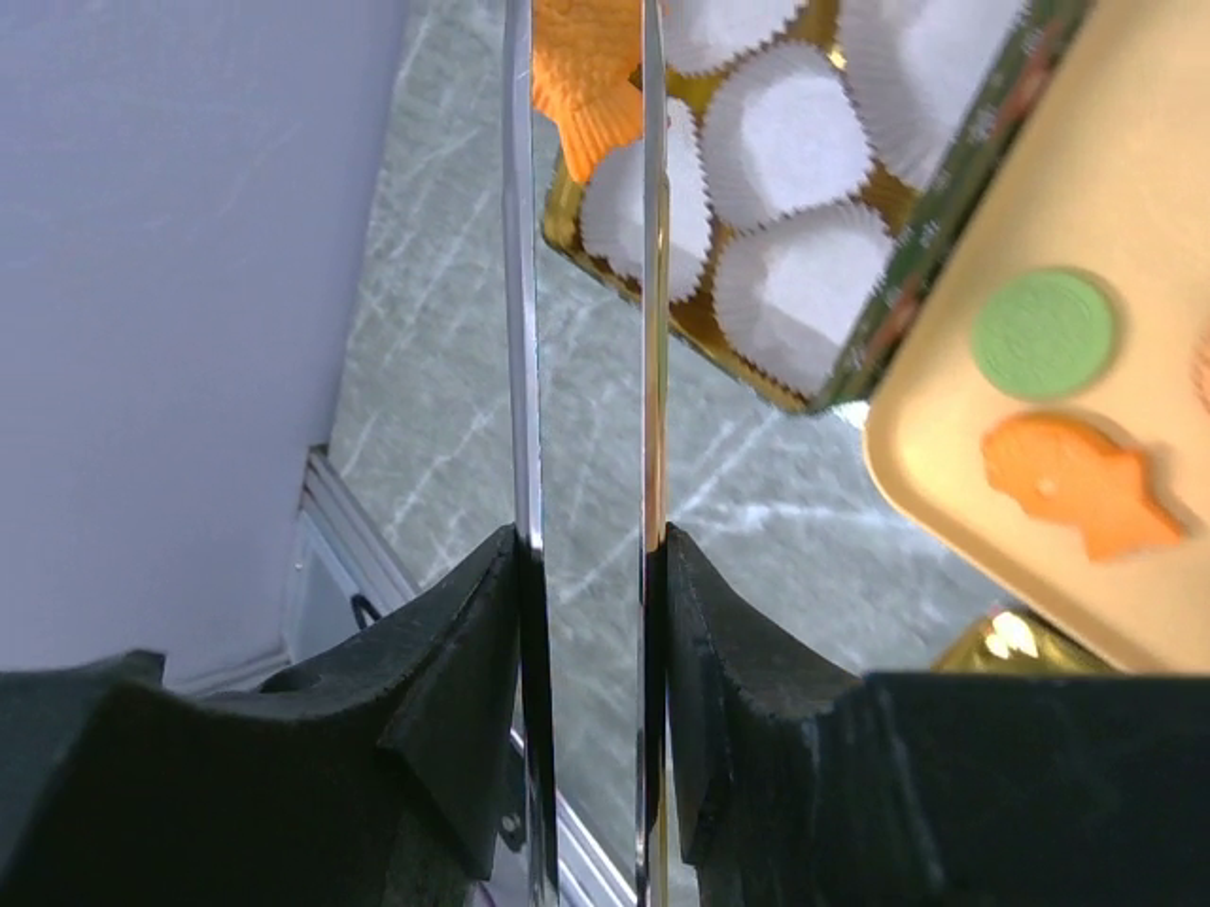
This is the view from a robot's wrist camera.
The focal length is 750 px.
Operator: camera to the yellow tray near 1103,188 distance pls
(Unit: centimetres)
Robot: Approximately 23.8 centimetres.
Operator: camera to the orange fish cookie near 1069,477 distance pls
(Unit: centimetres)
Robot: Approximately 24.5 centimetres.
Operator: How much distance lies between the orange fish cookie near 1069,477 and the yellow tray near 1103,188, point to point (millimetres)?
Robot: 94 millimetres or so.
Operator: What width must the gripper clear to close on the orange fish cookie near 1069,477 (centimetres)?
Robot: 3.2 centimetres, roughly.
